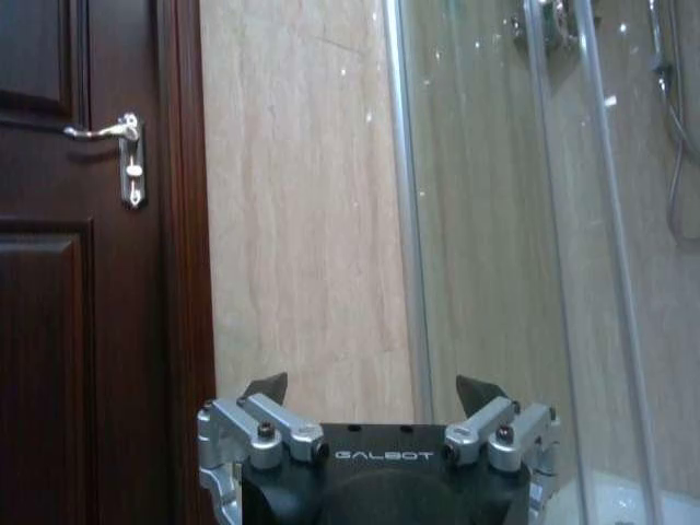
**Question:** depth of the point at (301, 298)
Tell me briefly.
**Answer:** Close to 80.2cm.

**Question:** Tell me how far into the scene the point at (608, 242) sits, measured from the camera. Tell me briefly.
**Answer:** Its depth is about 61.3cm.

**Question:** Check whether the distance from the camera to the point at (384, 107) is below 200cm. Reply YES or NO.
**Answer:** YES.

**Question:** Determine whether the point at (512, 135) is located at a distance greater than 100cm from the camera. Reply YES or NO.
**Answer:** NO.

